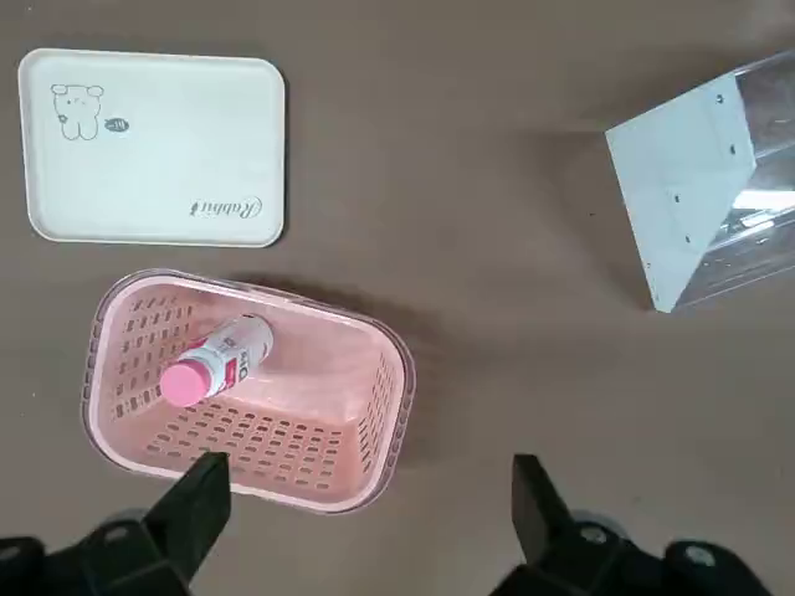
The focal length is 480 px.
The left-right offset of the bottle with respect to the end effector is 16.1 centimetres to the left.
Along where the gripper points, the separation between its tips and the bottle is 28.5 centimetres.
